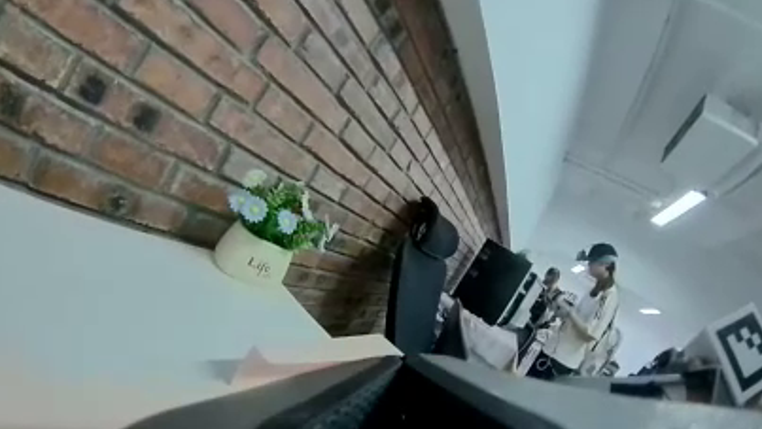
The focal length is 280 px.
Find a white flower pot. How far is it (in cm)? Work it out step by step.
Location: (244, 256)
Edges: (221, 240), (283, 278)
Apparent span = sqrt((283 - 221)^2 + (278 - 240)^2) = 73 px
True span ≈ 11.7 cm
Depth = focal length * true span / apparent span = 280 * 11.7 / 73 = 44.9 cm
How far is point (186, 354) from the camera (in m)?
0.221
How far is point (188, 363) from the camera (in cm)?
21.2
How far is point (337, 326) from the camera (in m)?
0.946
